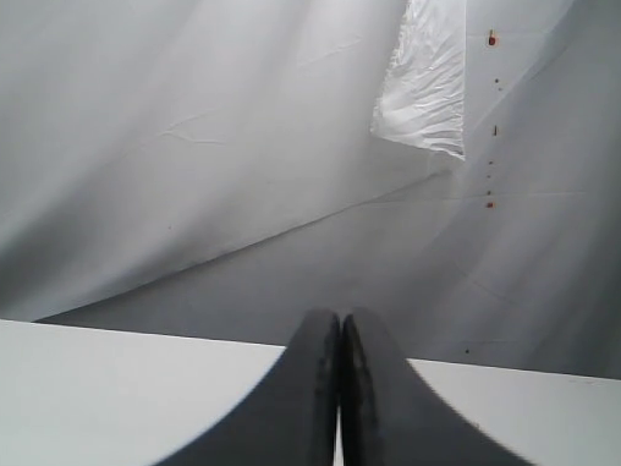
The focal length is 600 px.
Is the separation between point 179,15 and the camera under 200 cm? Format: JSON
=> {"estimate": true}
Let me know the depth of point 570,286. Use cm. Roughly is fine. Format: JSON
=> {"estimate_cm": 99}
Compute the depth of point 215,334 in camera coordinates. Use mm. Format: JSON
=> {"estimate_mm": 1089}
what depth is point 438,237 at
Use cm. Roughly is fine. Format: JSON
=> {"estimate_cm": 99}
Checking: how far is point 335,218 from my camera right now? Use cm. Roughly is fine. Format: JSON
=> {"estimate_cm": 100}
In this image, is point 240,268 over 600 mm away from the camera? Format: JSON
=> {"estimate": true}
